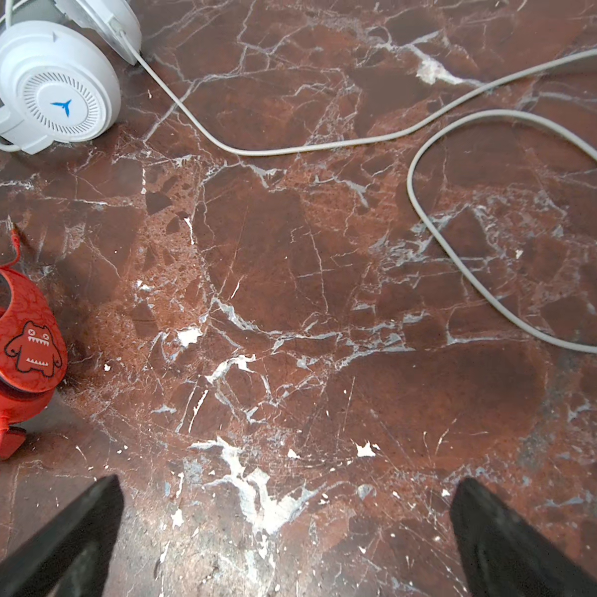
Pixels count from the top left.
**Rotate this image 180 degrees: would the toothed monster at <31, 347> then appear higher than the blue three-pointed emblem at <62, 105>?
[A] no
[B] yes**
B

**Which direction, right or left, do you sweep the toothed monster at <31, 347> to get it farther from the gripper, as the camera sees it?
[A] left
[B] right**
A

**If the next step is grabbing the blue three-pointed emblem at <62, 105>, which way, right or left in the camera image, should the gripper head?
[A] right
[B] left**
B

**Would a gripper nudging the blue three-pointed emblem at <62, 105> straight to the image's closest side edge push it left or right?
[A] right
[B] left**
B

